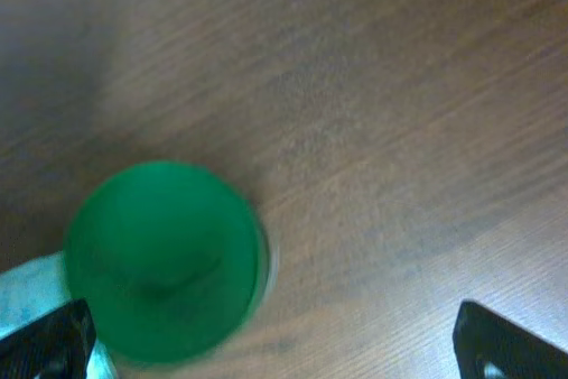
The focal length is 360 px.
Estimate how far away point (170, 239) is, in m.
0.12
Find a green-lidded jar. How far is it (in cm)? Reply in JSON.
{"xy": [167, 255], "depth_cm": 11.5}
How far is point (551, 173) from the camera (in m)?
0.19
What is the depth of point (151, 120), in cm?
21.6
